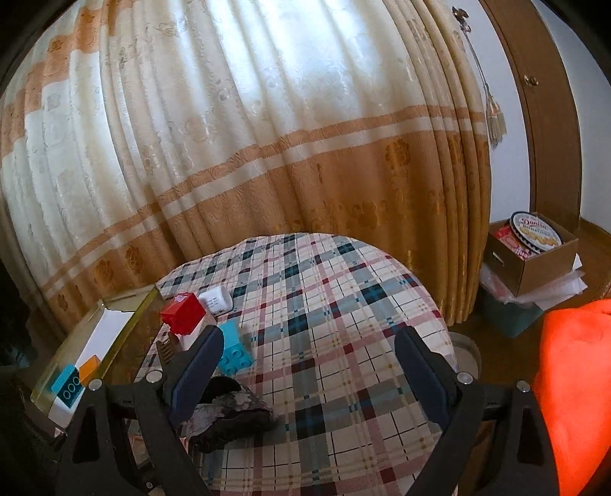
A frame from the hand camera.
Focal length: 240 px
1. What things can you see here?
Table, plaid cloth, curtains, toy blocks, tray, cardboard box, door, gripper fingers
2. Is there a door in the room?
Yes, there is a brown door on the right.
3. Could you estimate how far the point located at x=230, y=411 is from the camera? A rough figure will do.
13 cm
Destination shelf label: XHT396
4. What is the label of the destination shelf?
XHT396
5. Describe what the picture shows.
A gripper reaches toward a cloth-covered table with a few colorful objects on its left side, in a room with long curtains behind it.
